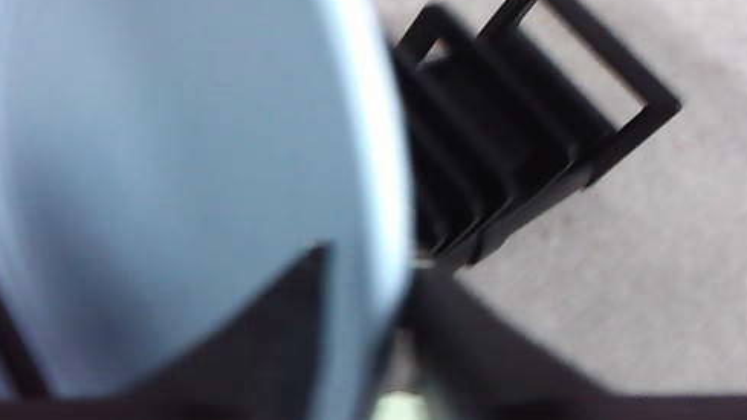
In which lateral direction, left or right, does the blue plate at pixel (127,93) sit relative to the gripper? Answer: Left
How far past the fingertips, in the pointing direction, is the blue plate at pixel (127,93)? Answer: 7.6 centimetres
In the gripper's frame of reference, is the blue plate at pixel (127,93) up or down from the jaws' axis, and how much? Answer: Up 1.0 centimetres
